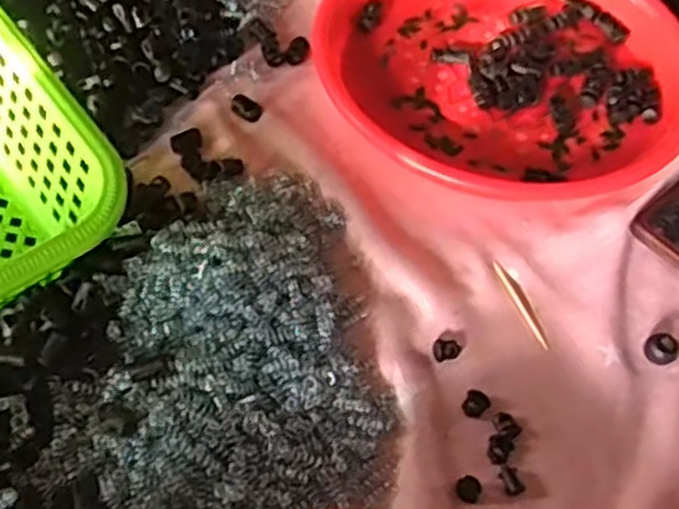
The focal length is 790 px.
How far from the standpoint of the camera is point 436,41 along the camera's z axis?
0.596 m

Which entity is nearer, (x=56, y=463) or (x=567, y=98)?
(x=56, y=463)

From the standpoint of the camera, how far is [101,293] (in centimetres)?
40.6

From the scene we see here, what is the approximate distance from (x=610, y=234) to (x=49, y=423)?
345 millimetres

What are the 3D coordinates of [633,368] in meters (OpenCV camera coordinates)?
(0.162, 0.064, 0.457)

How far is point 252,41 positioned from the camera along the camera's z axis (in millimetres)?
574

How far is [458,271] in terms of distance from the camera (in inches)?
18.85

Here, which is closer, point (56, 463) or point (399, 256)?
point (56, 463)

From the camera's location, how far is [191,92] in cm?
54.2

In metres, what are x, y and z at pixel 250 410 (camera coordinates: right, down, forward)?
(-0.044, 0.077, 0.385)

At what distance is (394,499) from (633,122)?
0.321 m

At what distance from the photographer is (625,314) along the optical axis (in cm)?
47.4

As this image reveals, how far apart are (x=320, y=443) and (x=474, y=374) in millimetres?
100

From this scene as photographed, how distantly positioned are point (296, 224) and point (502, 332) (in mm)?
134

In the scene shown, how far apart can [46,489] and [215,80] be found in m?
0.305

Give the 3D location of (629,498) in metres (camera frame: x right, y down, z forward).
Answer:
(0.144, 0.123, 0.404)

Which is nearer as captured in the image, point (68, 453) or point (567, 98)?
point (68, 453)

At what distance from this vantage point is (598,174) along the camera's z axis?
53.3cm

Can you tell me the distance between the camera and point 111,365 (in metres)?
0.389

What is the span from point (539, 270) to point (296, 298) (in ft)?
0.507

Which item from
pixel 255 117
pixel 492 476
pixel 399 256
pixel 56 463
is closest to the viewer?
pixel 56 463

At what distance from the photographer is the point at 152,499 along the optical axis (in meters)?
0.358

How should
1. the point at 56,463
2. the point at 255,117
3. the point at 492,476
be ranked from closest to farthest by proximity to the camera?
the point at 56,463
the point at 492,476
the point at 255,117
